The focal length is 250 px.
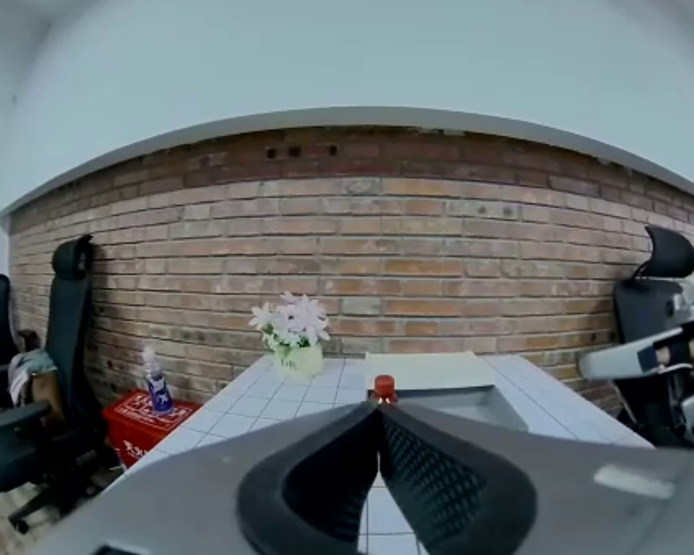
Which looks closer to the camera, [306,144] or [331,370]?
[331,370]

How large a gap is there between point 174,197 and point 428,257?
2.868 ft

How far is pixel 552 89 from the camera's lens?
1.552ft

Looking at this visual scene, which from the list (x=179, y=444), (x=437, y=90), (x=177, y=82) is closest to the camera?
(x=179, y=444)

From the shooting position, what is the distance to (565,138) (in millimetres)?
516

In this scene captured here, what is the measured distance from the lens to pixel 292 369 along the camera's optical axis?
58.5 cm

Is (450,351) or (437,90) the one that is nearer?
(437,90)

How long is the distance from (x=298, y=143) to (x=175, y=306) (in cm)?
68.4

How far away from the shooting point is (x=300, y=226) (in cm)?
71.9

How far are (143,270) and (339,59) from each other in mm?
953

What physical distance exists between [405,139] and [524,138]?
0.371m

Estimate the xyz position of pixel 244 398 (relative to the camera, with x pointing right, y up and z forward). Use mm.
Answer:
(-220, -255, 477)

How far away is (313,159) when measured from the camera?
70.6cm

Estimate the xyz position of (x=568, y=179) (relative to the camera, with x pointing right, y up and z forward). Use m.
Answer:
(0.739, 0.340, 0.616)

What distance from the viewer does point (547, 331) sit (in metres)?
0.650

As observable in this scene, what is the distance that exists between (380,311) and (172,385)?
0.827 m

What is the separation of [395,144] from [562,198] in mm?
581

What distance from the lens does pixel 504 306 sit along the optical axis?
664 mm

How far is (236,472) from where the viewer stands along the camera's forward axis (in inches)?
2.16

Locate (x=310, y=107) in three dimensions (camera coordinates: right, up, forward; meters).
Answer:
(-0.100, 0.435, 0.561)

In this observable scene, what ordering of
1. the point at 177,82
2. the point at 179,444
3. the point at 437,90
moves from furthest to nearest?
the point at 177,82 → the point at 437,90 → the point at 179,444

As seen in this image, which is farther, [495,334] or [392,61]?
[495,334]

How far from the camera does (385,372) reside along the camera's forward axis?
45.3 centimetres
